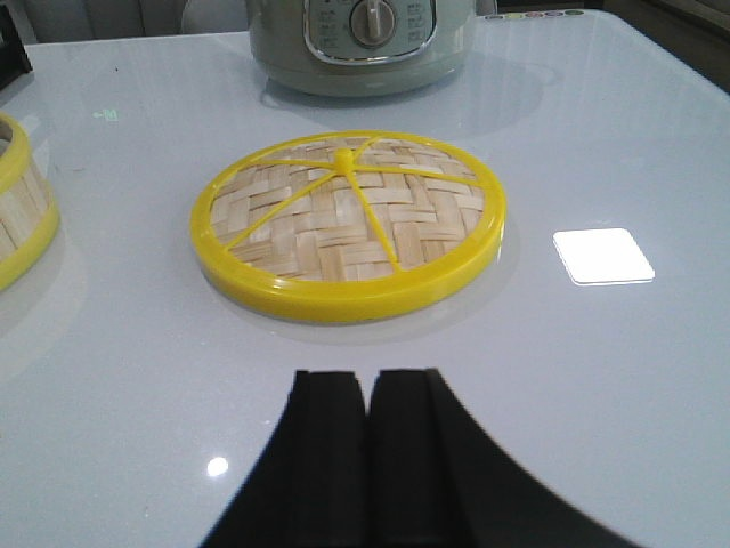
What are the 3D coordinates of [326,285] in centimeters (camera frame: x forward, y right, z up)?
(32.6, -2.0, -1.5)

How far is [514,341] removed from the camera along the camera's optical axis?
312mm

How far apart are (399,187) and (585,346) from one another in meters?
0.15

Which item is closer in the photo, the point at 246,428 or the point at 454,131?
the point at 246,428

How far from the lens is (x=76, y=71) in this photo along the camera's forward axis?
704mm

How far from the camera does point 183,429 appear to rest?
0.28m

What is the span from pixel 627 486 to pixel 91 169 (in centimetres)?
46.9

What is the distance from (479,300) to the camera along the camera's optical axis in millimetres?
340

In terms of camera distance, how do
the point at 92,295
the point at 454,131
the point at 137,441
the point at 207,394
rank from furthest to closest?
the point at 454,131
the point at 92,295
the point at 207,394
the point at 137,441

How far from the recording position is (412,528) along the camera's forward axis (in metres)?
0.07

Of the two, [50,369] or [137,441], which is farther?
[50,369]

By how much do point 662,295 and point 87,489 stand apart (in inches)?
12.70

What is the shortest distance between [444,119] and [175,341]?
0.34m

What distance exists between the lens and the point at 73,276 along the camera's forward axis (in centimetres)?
37.7

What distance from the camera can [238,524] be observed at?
6.9cm

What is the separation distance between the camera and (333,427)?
8.9 centimetres

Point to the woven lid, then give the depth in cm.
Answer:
(348, 222), 35.6 cm

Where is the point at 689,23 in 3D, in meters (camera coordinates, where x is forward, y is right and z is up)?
(1.210, 0.702, 0.507)
